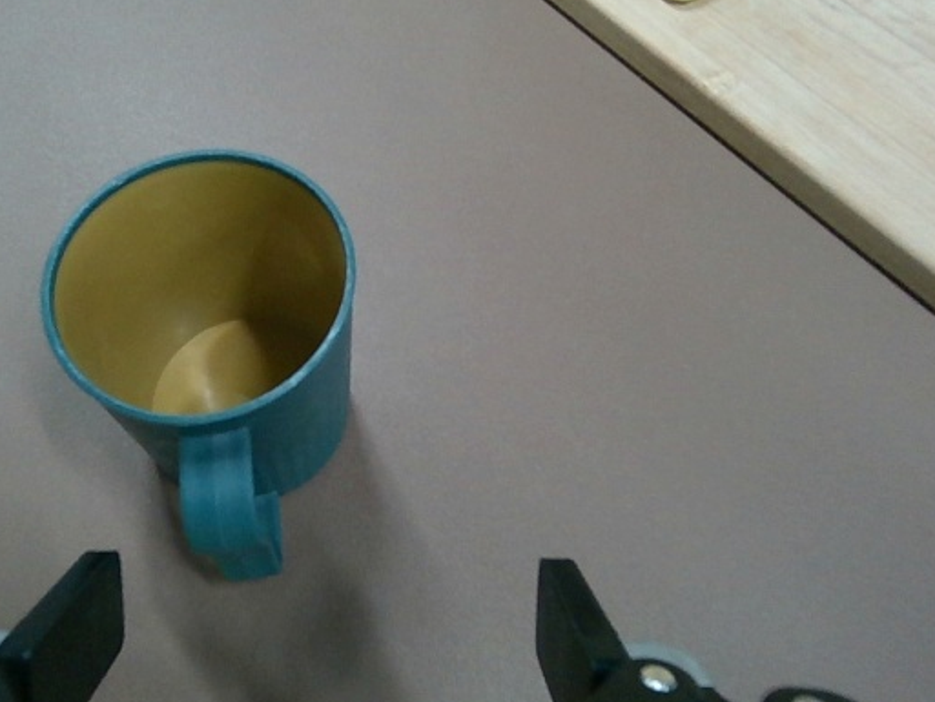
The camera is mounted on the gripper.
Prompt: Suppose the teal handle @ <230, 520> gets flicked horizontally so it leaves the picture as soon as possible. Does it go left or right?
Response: left

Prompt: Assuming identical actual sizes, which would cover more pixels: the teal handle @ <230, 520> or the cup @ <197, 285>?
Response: the teal handle

